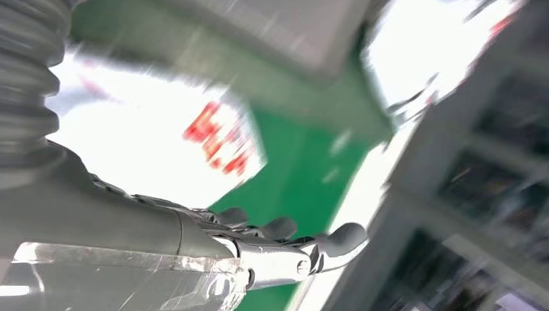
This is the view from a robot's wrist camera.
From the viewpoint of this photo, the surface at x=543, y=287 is 1.767 m away.
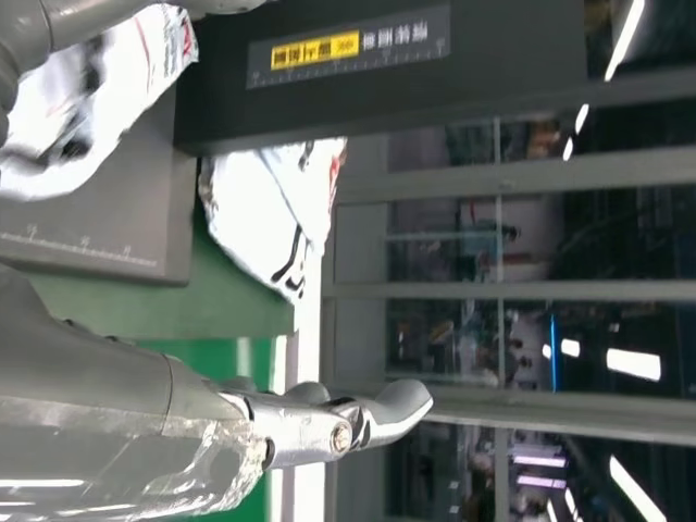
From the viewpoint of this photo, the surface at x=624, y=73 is 0.368 m away.
